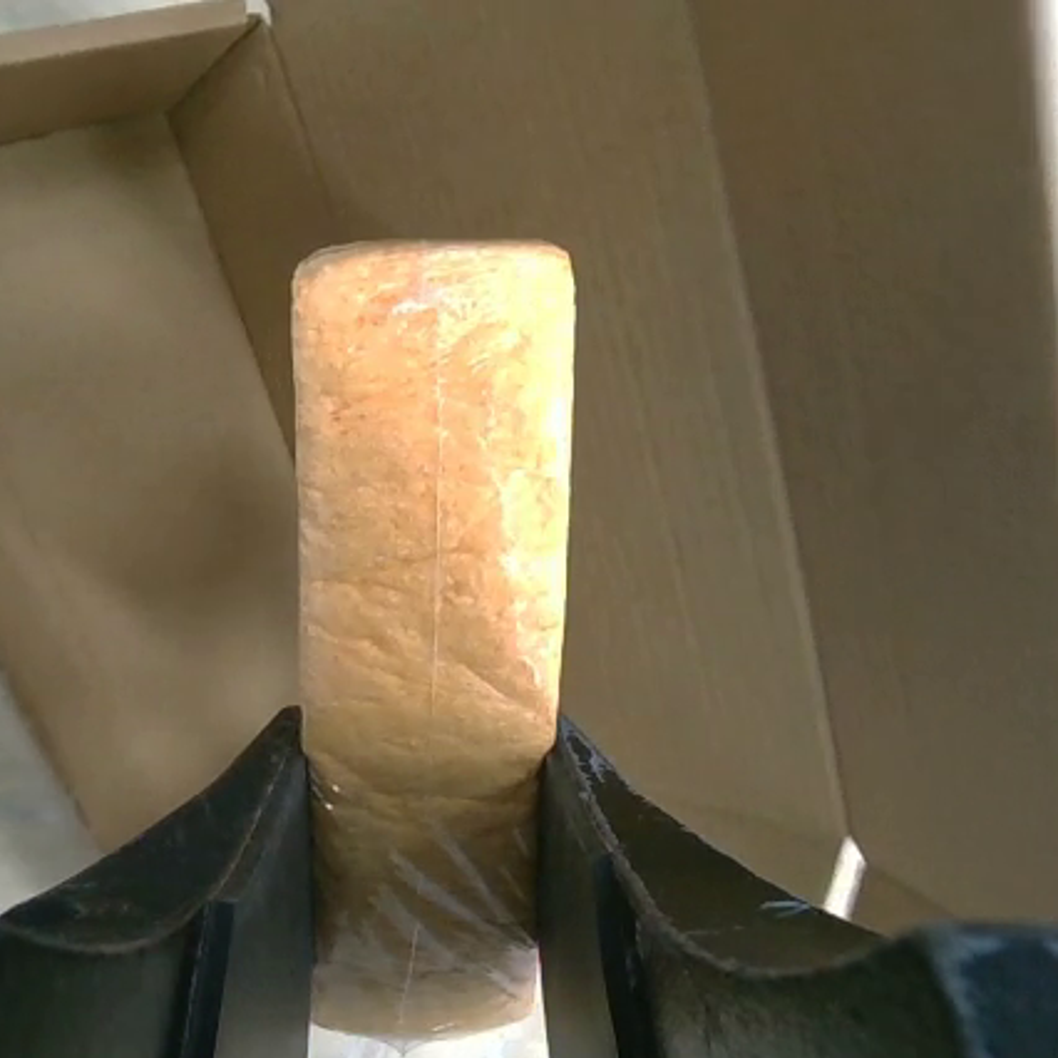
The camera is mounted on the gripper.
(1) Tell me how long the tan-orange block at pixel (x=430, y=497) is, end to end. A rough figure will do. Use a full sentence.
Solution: In the real world, the longest dimension of the tan-orange block at pixel (x=430, y=497) is about 4 in.
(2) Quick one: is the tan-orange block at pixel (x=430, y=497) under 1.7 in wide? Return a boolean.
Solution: True
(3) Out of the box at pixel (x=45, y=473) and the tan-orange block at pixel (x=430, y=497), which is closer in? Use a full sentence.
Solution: Of the box at pixel (x=45, y=473) and the tan-orange block at pixel (x=430, y=497), the shallower in depth is the tan-orange block.
